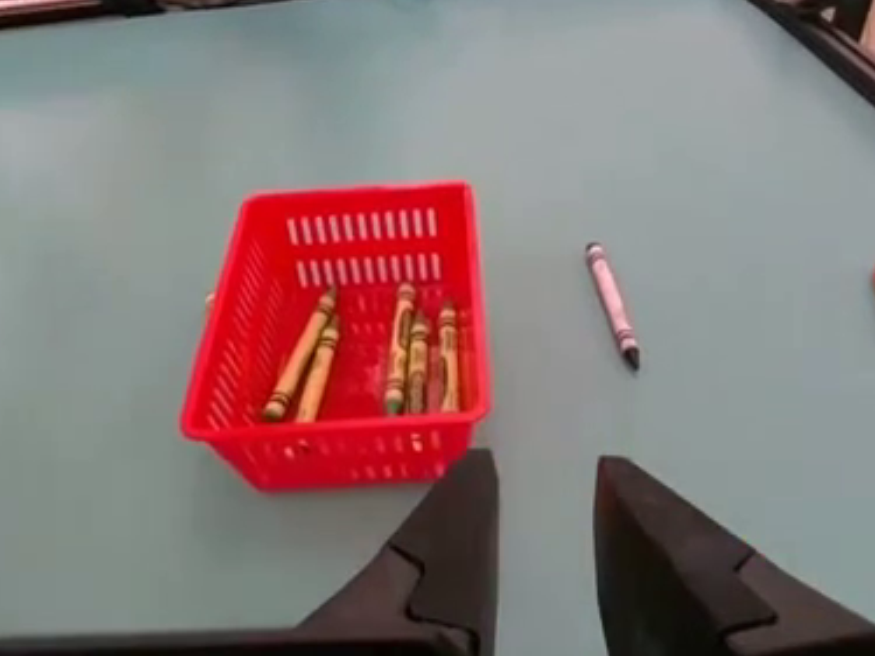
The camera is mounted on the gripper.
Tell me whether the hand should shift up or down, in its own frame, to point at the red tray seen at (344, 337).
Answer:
down
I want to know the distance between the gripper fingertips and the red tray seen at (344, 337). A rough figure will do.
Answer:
28 centimetres
